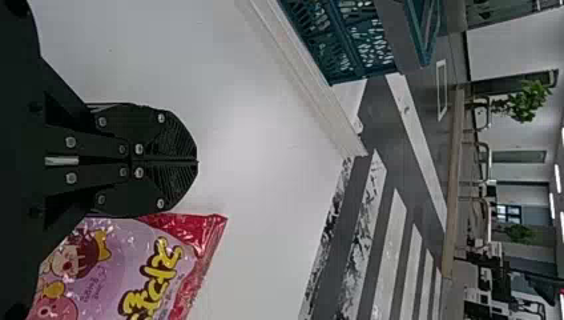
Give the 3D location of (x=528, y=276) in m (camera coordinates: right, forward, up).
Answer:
(4.082, 4.833, -1.986)

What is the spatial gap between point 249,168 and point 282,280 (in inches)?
6.41

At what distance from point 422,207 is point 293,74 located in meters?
4.346

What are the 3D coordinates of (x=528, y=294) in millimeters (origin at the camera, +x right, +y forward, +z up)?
(7640, 9054, -4263)

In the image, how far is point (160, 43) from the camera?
255 mm

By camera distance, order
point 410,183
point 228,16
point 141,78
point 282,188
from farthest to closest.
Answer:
point 410,183, point 282,188, point 228,16, point 141,78

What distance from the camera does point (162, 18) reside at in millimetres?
258

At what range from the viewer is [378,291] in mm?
2736

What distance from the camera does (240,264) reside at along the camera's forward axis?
0.325 meters

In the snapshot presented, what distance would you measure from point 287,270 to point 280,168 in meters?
0.140

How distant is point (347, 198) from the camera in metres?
2.248

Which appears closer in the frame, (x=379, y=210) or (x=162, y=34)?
(x=162, y=34)

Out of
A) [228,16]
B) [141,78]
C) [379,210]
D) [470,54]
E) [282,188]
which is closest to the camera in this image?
[141,78]

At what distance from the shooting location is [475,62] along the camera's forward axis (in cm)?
889.4

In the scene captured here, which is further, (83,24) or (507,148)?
(507,148)

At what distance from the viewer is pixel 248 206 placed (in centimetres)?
33.7

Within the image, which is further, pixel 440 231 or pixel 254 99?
pixel 440 231

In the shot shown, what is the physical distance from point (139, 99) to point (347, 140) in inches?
13.66

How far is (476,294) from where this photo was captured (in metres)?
7.173

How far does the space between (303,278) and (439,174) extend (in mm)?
5643

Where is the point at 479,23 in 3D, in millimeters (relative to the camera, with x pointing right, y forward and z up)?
(5225, 7753, 3664)

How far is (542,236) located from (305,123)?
48.377 feet

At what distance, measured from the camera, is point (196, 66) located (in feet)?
0.934
